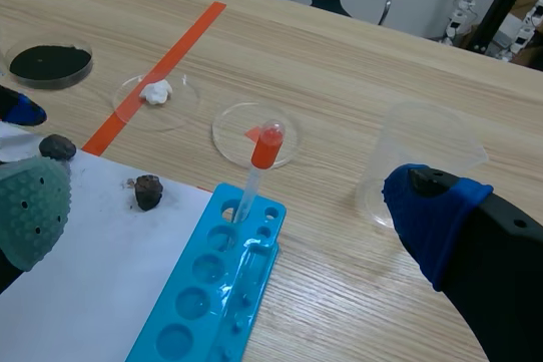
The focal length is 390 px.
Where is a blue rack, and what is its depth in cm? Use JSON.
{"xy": [209, 300], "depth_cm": 22.1}
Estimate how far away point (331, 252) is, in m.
0.333
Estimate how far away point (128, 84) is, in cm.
43.2
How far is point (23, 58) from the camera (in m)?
0.433
